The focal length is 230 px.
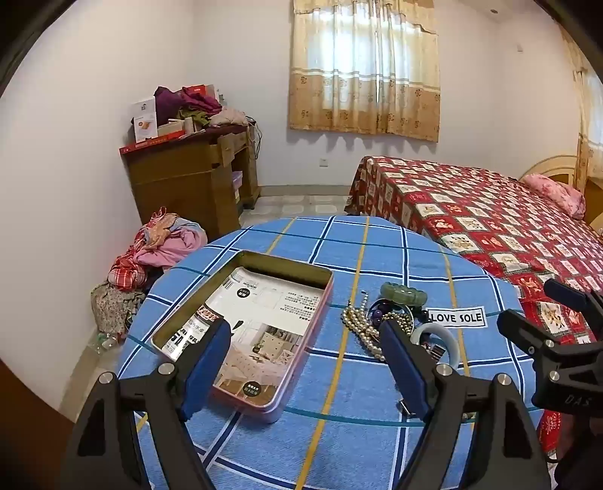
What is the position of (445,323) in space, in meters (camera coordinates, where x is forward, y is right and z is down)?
(0.267, 0.193, 0.087)

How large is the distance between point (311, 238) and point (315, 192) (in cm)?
201.6

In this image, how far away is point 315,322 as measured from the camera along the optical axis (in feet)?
0.794

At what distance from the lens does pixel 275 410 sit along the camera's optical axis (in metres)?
0.165

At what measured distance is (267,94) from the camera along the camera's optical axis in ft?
5.698

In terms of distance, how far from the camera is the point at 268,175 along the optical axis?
2.256 m

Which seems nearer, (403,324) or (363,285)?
(403,324)

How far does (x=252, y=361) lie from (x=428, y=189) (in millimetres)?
839

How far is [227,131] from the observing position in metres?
1.161

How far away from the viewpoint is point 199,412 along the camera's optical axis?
17.9 centimetres

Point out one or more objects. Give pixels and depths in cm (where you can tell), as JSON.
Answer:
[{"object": "wooden desk", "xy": [196, 177], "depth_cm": 108.7}, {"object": "open pink tin box", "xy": [241, 332], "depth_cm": 27.1}, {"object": "green jade bangle", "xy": [403, 294]}, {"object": "blue checked tablecloth", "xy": [339, 377], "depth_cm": 22.3}, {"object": "pearl strand", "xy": [360, 324]}, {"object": "pale bangle", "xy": [441, 339]}]

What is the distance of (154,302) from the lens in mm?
296

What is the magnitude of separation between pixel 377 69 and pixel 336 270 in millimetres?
2180

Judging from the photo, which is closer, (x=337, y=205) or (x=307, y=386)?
(x=307, y=386)

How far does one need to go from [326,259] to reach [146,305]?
1.004 feet

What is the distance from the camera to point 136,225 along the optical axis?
1161mm

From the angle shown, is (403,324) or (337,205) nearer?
(403,324)

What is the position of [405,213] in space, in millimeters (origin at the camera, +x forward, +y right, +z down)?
(743, 351, -160)
